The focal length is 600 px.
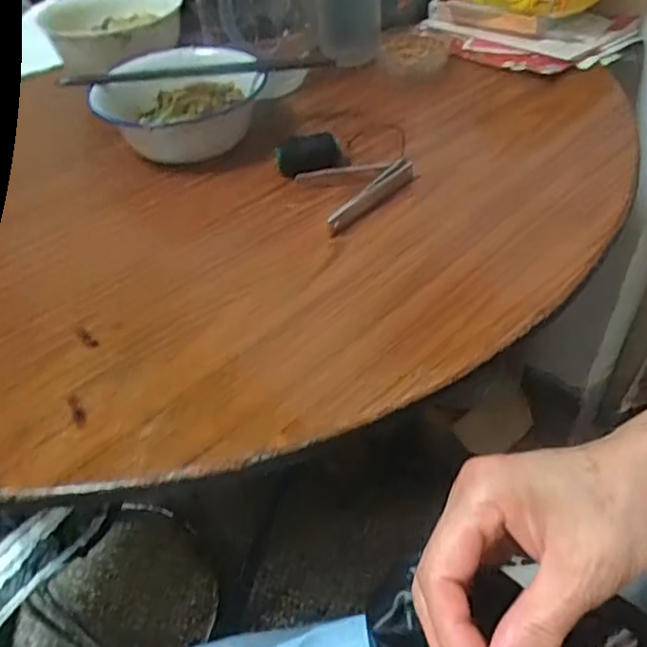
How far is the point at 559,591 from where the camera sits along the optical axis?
0.239 metres

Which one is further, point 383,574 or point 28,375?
point 383,574

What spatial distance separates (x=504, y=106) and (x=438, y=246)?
0.232m

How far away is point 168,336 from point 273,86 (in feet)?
1.306

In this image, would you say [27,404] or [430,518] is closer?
[27,404]

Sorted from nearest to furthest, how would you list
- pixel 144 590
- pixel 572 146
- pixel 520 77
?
1. pixel 572 146
2. pixel 520 77
3. pixel 144 590

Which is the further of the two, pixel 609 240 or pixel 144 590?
pixel 144 590

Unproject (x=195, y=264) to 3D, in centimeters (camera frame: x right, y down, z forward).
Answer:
(-9.4, -4.3, 44.1)

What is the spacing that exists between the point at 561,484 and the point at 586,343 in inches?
32.47

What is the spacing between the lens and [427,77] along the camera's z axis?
0.618 m

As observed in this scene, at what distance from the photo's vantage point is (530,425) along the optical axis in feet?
3.529

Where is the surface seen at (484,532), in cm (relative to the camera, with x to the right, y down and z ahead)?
(6.8, 8.8, 25.2)

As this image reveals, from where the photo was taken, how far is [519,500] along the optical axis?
25.1 centimetres

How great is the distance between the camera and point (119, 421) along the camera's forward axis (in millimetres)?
334

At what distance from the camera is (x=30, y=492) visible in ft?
1.022

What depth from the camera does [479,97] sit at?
1.944 ft

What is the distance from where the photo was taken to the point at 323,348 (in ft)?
1.218

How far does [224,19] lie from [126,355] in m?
0.388

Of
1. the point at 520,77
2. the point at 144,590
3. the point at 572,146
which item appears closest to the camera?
the point at 572,146

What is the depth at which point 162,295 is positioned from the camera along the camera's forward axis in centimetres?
41.9

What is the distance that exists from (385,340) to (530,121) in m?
0.303

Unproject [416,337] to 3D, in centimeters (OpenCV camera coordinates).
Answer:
(5.8, 0.9, 37.3)
